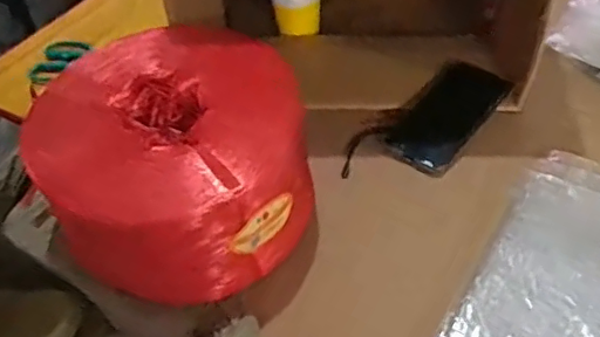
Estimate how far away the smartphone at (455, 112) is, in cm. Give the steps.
Edge pixels: (480, 67), (405, 163)
True size parallel to the image plane ≈ 14.1 cm
Size in the image = √((480 − 405)² + (163 − 67)²) = 122 px
Focal length ≈ 660 px
Depth = focal length × true size / size in the image = 660 × 14.1 / 122 = 76.3 cm
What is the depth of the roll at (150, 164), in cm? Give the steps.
Edge pixels: (22, 161), (308, 162)
True size parallel to the image plane ≈ 28.4 cm
Size in the image = √((308 − 22)² + (162 − 161)²) = 286 px
Depth = focal length × true size / size in the image = 660 × 28.4 / 286 = 65.5 cm
